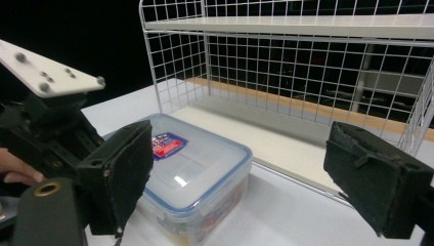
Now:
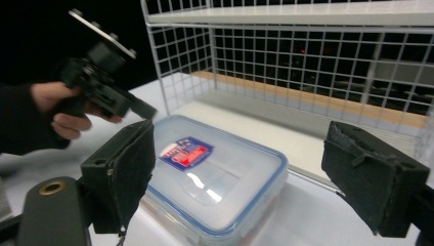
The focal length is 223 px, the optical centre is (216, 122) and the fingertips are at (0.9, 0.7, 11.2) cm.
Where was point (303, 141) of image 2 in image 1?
[291, 145]
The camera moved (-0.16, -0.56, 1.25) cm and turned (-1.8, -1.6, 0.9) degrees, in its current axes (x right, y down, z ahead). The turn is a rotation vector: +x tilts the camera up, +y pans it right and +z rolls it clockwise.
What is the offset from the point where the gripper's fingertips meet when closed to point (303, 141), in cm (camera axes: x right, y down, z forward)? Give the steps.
Match in image 1: (291, 145)
Lens distortion: small
Corrected for the turn = (291, 145) rotated by (1.8, 1.6, -0.9) degrees = (298, 137)
Shift in x = 298 - 303 = -5 px, too small to triangulate
Depth by eye ~ 34.9 cm
Right of the camera = (x - centre x) * depth / focal length = (303 - 216) * 34.9 / 223 = 13.6 cm
Down from the camera = (y - centre y) * depth / focal length = (141 - 122) * 34.9 / 223 = 3.0 cm
From the fingertips = (right, down, depth) - fingertips = (13.6, 3.0, 34.9) - (0.9, 0.7, 11.2) = (12.7, 2.3, 23.7) cm
If I closed now, would that point be between the fingertips? no
